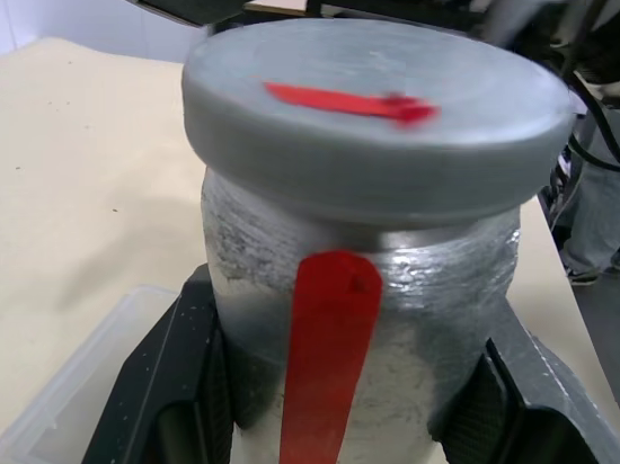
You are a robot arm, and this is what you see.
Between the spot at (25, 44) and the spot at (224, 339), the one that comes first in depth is the spot at (224, 339).
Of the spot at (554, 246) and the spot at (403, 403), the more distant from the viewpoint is the spot at (554, 246).
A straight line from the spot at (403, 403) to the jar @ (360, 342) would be 1.3 centimeters long.
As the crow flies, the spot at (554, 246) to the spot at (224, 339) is 35.2 centimeters.
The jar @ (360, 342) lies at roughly 5.6 centimeters from the camera.
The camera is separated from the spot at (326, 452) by 6.7 centimeters.
